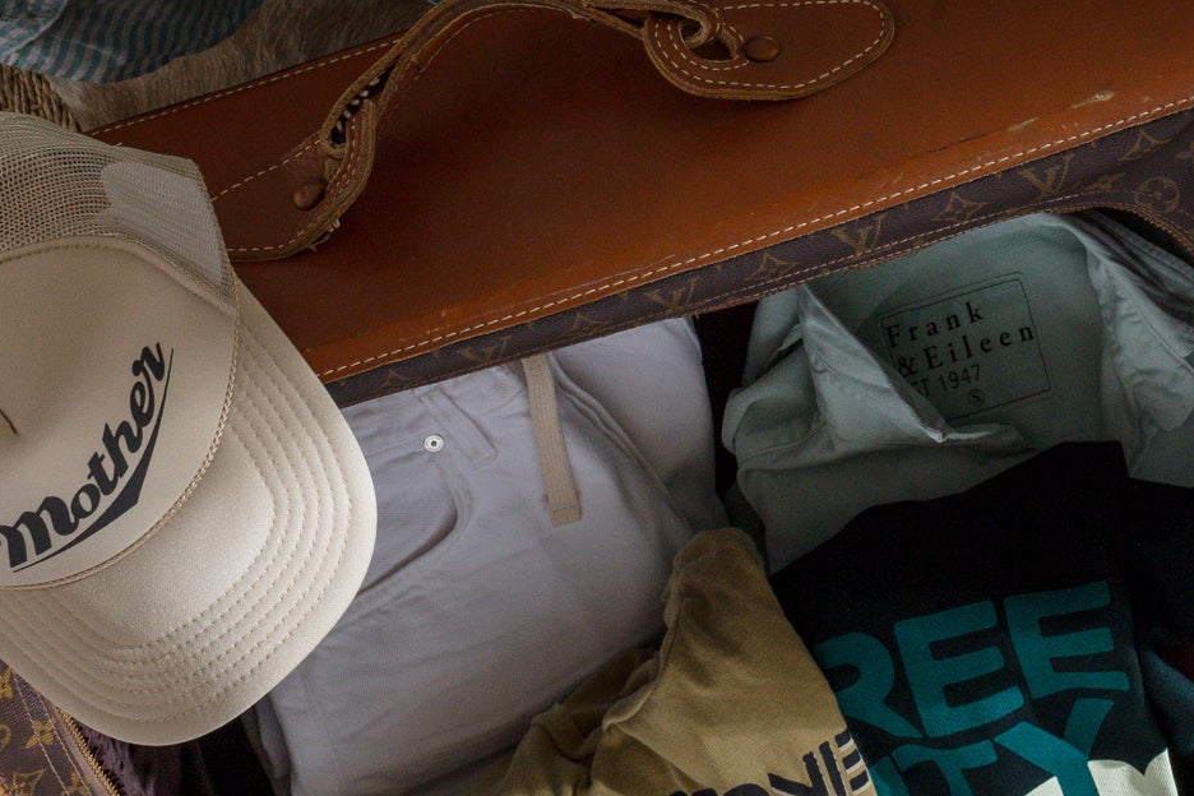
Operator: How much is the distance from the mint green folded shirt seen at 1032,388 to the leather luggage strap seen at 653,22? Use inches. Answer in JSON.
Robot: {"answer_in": 13.3}
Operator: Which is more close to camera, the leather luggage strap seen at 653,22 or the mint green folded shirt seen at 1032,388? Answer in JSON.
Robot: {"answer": "leather luggage strap"}
